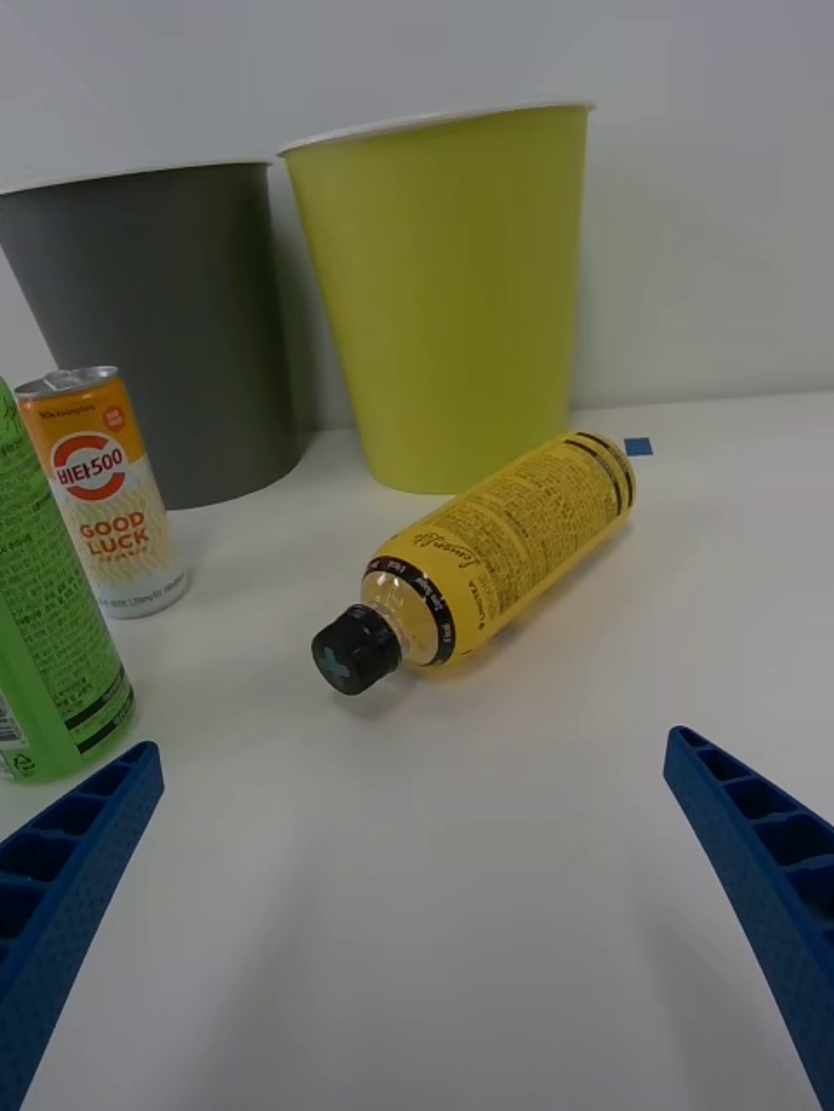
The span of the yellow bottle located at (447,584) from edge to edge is 6 centimetres.
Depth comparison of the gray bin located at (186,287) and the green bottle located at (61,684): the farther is the gray bin.
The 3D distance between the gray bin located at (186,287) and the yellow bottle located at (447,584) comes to 31 centimetres.
